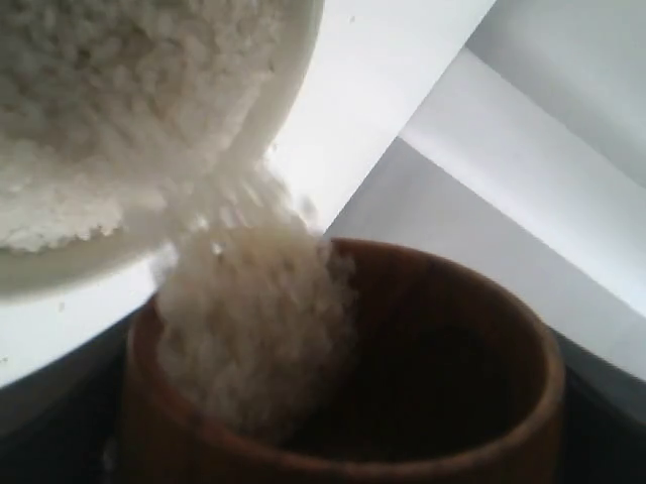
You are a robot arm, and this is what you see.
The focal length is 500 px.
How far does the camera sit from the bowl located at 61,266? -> Looking through the camera, the bowl located at 61,266 is about 130 millimetres away.
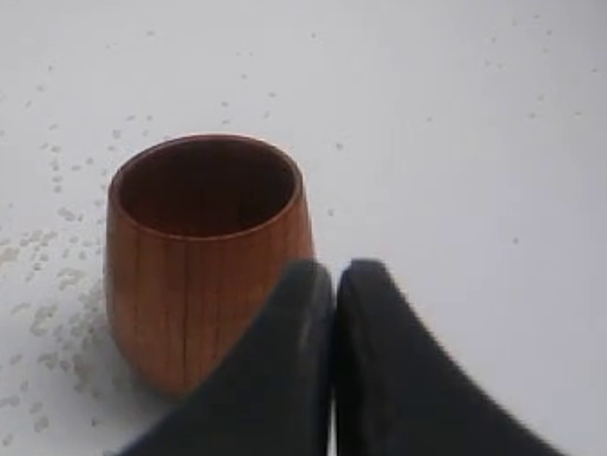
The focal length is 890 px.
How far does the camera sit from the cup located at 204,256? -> Looking through the camera, the cup located at 204,256 is about 289 millimetres away.
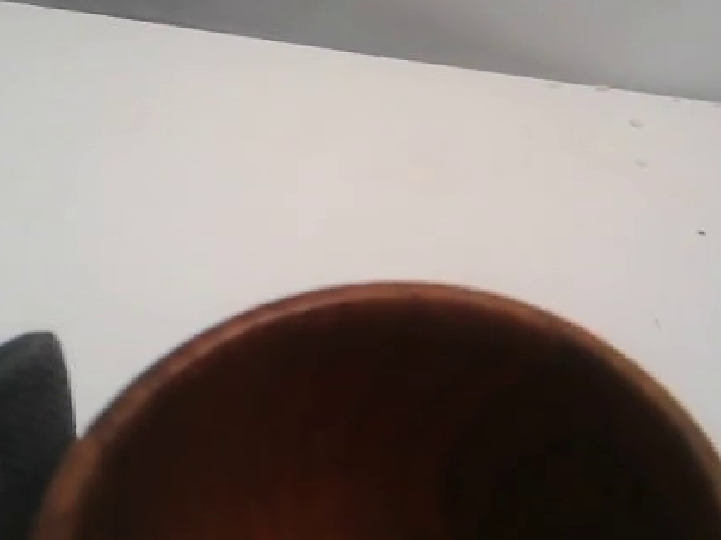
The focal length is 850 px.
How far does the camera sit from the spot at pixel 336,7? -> Looking through the camera, the spot at pixel 336,7 is about 368 millimetres away.
